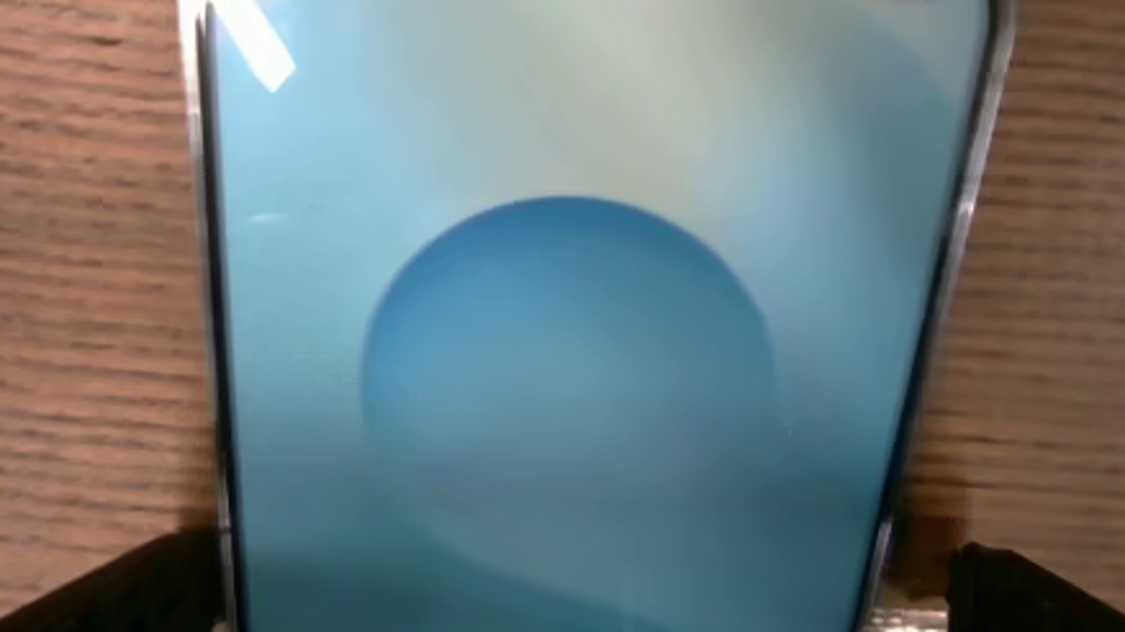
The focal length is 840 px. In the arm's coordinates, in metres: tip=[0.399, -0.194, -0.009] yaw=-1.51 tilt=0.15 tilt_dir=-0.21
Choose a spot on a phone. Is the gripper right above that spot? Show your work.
Phone: at (592, 111)
Spot straight below the gripper: (588, 585)
Error right in the image ≈ 0.000 m
Error up in the image ≈ 0.054 m
Image right, in the arm's axes = (cos(yaw), sin(yaw)) = (cos(-1.51), sin(-1.51)) = (0.061, -0.998)
Image up, in the arm's axes = (-sin(yaw), cos(yaw)) = (0.998, 0.061)
Move = error right × image right + error up × image up = 0.000 × (0.061, -0.998) + 0.054 × (0.998, 0.061) = (0.054, 0.003) m
Goal = tip + move = (0.399, -0.194) + (0.054, 0.003) = (0.453, -0.191) m
Distance to move = √(0.054² + 0.003²) = 0.054 m
Lined up (within 0.02 m)? 0.054 ≥ 0.02, so no
